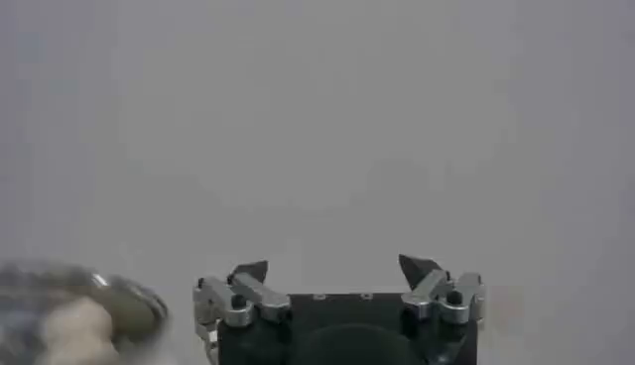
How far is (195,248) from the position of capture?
47.9 cm

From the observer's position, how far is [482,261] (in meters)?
0.471

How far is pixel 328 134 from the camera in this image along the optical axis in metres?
0.466

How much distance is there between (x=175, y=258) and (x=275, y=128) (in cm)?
24.4

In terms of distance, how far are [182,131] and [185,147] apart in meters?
0.023

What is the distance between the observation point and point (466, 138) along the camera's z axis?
46.1cm

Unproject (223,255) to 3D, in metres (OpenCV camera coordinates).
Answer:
(-0.143, 0.101, 0.480)

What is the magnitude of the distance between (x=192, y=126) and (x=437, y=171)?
1.175ft

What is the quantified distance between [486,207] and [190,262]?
17.46 inches

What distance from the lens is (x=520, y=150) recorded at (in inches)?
18.11

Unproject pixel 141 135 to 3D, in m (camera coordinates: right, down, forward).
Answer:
(-0.259, -0.075, 0.467)

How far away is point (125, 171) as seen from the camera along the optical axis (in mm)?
471

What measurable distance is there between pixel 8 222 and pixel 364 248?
1.730 feet

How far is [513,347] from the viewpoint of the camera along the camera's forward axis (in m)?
0.478

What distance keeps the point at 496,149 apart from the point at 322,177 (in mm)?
252

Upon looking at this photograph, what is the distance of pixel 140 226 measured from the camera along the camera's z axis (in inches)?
18.76

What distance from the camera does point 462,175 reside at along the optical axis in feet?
1.526

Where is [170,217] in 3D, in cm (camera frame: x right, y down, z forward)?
(-22.1, 4.5, 47.6)
